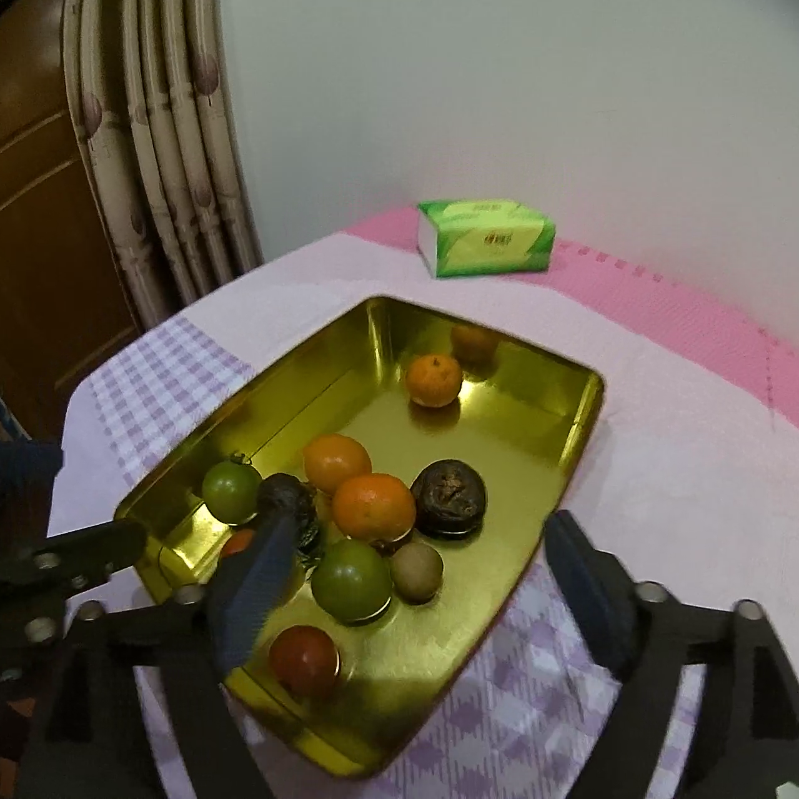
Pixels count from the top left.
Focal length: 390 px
The orange @ column 371, row 506 or the tangerine @ column 333, row 459: which one is nearer the camera?
The orange
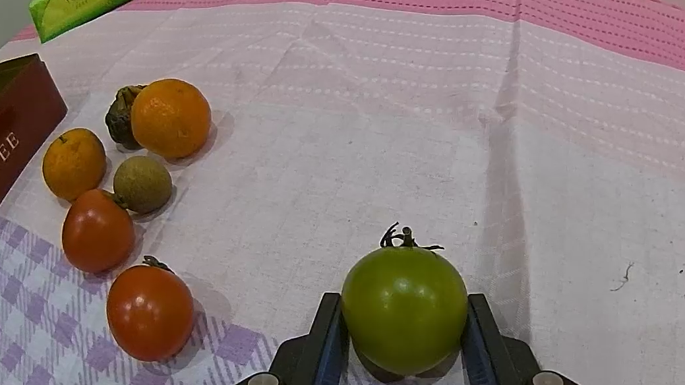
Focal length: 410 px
The orange @ column 171, row 110 or the green tomato-like fruit @ column 401, row 295: which one is nearer the camera?
The green tomato-like fruit
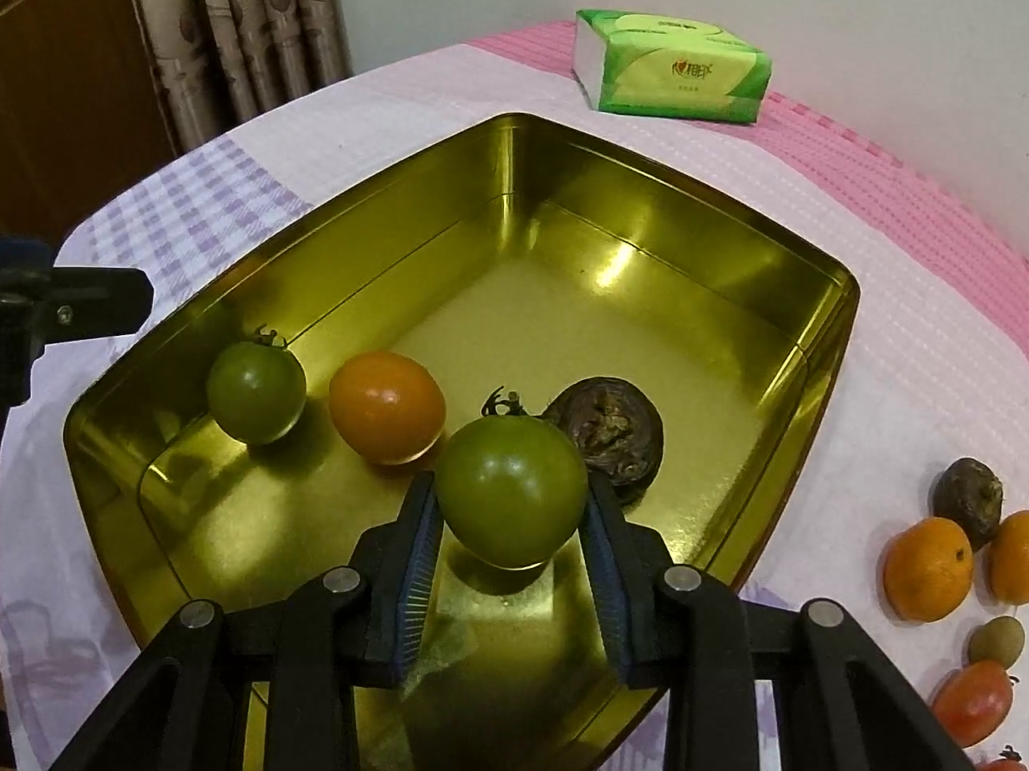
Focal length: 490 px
The green tomato @ column 509, row 473 or the tray: which one is nearer the camera?
The green tomato
